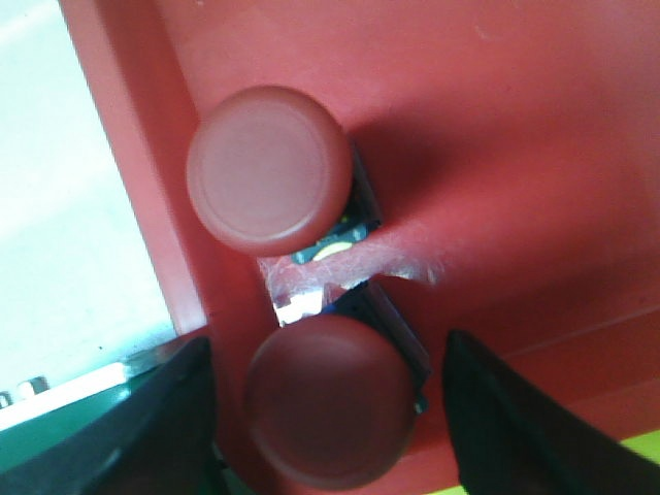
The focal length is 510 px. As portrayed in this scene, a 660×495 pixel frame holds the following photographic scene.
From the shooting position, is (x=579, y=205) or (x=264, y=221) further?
(x=579, y=205)

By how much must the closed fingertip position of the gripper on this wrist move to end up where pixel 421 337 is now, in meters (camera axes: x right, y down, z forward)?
(0.030, 0.004, 0.064)

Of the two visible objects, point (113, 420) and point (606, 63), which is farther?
point (606, 63)

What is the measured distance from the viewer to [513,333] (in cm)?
17.4

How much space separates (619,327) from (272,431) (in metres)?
0.120

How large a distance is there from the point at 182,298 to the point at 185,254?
0.048 ft

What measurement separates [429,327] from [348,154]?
0.090 meters

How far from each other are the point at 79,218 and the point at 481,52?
169 mm

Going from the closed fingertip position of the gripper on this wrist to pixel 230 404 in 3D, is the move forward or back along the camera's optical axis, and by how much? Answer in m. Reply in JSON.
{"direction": "forward", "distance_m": 0.045}

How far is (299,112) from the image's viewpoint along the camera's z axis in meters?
0.110

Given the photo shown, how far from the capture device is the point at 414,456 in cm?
15.1

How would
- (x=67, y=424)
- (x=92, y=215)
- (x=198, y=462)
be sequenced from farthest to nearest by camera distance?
1. (x=92, y=215)
2. (x=67, y=424)
3. (x=198, y=462)

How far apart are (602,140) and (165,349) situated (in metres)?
0.150

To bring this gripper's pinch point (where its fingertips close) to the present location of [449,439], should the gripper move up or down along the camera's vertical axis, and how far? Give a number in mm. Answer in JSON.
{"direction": "down", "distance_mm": 28}

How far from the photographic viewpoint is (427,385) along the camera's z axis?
17.7 centimetres

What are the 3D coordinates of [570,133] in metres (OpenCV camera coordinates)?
(0.081, -0.034, 0.170)

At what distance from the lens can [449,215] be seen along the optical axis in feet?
0.584

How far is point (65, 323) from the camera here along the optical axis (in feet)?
0.701

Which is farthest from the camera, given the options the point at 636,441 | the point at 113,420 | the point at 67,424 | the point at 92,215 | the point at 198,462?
the point at 92,215

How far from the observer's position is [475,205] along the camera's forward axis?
176mm

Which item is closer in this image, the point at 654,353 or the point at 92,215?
the point at 654,353

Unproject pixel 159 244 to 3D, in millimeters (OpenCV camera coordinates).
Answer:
(-56, 3, 170)

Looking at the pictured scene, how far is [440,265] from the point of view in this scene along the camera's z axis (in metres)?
0.179

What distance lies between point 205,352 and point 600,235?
133 mm

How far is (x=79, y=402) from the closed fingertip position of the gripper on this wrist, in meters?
0.068

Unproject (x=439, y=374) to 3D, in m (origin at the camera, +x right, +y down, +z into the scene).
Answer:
(0.039, 0.049, 0.178)

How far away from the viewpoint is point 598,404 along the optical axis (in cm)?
14.2
